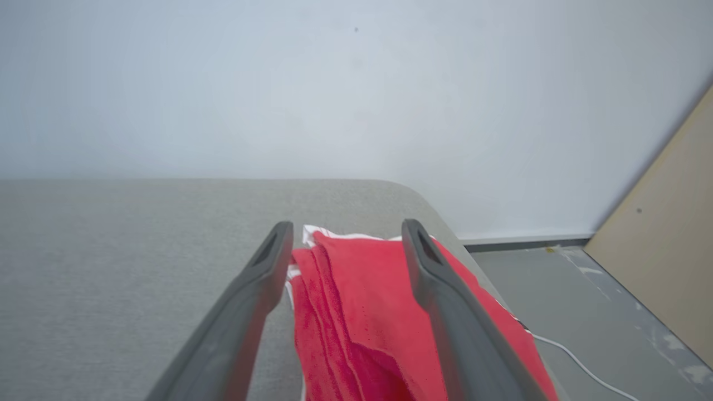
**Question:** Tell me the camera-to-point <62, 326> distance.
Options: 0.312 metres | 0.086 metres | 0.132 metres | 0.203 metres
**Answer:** 0.203 metres

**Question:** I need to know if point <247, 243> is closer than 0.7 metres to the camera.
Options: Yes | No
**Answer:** Yes

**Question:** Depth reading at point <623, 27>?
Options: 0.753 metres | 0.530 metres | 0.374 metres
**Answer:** 0.530 metres

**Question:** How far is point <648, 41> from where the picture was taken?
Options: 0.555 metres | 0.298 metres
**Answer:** 0.555 metres

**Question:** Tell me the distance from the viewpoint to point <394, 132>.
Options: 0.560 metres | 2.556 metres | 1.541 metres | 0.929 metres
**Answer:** 0.560 metres

